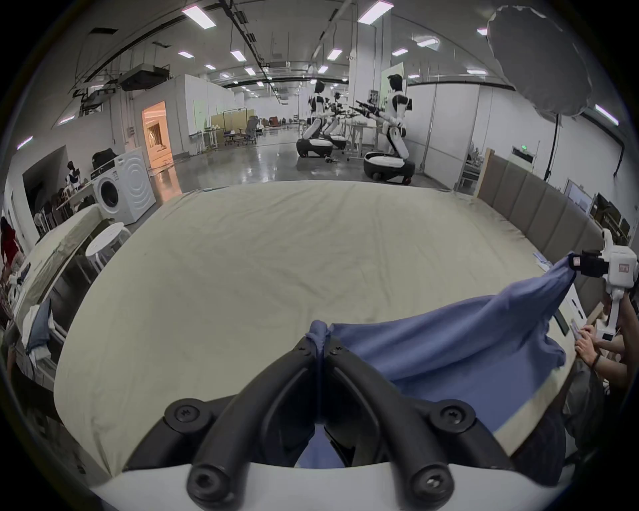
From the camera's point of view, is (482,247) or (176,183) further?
(176,183)

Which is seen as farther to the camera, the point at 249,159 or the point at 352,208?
the point at 249,159

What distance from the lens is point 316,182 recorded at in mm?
901

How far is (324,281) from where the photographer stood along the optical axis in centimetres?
39.7

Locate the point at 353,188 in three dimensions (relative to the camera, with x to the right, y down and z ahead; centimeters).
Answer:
(16.0, -32.6, 85.5)

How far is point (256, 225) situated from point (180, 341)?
40.0 centimetres

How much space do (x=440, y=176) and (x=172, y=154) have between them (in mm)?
7975

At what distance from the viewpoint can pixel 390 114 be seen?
191.6 cm

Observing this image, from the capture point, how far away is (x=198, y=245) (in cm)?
48.3

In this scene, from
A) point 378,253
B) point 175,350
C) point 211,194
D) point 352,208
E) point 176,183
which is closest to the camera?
point 175,350

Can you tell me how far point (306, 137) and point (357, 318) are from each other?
3.909 meters

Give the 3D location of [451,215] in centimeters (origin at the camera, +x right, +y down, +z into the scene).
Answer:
(60.7, -19.0, 72.0)

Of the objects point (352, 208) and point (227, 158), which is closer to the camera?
point (352, 208)

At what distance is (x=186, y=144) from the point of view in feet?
15.556

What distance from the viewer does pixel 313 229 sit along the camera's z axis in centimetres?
55.4

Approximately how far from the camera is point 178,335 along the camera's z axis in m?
0.272

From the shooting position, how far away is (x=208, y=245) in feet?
1.590

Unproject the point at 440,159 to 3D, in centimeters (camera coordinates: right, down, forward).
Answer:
(204.8, -165.0, 251.9)

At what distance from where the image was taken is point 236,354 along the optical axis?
26.3 cm

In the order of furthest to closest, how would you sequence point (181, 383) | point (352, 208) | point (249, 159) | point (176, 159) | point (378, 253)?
point (176, 159)
point (249, 159)
point (352, 208)
point (378, 253)
point (181, 383)

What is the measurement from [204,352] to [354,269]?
1.146 ft

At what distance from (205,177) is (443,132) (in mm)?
4238

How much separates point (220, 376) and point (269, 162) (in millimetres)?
3912
